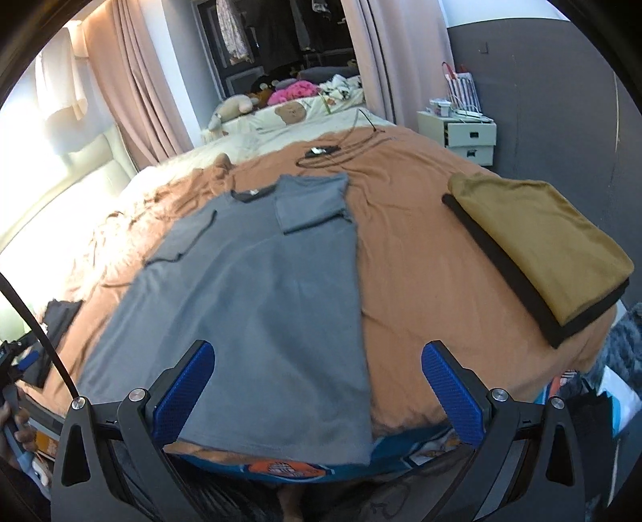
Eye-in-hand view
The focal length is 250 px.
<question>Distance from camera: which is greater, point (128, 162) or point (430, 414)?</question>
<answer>point (128, 162)</answer>
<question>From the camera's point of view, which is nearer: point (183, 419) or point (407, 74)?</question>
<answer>point (183, 419)</answer>
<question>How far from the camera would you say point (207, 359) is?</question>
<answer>3.7 inches</answer>
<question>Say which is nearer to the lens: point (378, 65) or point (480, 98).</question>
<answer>point (480, 98)</answer>
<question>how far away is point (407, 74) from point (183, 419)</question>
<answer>76.9 inches</answer>
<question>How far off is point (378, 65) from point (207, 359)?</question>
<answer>73.3 inches</answer>
